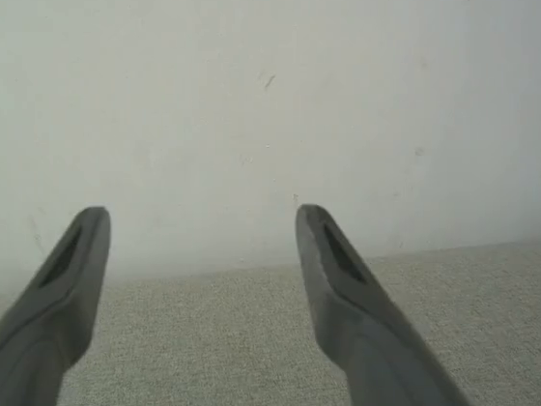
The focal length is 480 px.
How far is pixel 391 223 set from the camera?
0.540 m

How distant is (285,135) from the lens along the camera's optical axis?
0.460 m

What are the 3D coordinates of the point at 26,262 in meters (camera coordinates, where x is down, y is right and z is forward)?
(0.062, -0.251, 0.473)

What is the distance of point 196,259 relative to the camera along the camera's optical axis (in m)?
0.511

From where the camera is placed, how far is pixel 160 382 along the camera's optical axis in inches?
10.26

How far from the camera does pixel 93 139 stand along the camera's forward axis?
0.421 meters

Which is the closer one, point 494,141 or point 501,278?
point 501,278

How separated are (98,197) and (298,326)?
0.252 metres

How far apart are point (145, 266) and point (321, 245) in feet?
1.455

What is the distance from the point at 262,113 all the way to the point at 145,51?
0.399ft

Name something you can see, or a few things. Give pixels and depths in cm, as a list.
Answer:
- plain white wall (223, 9): 38.5 cm

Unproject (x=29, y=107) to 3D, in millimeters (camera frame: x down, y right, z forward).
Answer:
(-83, -213, 393)

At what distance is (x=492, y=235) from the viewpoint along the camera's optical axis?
575mm

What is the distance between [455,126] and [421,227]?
4.75 inches

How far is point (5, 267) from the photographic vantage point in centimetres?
47.2

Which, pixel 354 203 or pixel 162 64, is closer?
pixel 162 64

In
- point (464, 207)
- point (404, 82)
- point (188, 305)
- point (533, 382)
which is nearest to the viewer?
point (533, 382)

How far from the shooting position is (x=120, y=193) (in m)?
0.455
